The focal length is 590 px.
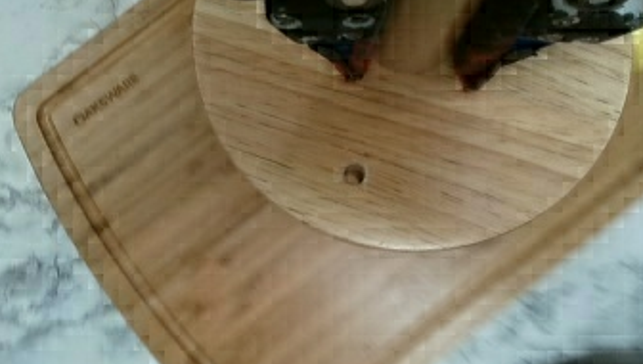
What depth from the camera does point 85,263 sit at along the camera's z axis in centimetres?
38.1

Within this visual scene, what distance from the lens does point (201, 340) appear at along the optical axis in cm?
35.7

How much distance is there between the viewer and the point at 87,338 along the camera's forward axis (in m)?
0.376

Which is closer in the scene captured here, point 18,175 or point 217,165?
point 217,165

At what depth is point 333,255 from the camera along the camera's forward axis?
357mm

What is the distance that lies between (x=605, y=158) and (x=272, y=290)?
216mm

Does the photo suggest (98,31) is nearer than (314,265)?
No

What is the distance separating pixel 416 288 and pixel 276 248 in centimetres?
8.7

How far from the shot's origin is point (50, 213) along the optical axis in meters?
0.386

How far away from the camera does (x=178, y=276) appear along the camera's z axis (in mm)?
360

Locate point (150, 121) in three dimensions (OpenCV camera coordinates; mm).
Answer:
(-108, -38, 370)

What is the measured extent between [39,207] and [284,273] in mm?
171

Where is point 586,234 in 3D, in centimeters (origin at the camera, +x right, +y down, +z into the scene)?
(15.8, 3.1, 35.9)

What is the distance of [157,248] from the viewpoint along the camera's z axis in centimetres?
36.2

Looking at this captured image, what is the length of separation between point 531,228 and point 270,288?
16.0 cm

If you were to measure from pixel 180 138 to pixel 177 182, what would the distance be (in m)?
0.028

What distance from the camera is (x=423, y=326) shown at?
0.355m

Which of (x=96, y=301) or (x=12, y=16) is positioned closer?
(x=96, y=301)

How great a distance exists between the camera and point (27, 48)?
401 millimetres

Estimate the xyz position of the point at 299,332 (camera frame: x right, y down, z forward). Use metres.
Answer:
(-0.013, 0.090, 0.355)

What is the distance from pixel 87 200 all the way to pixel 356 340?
0.616 feet
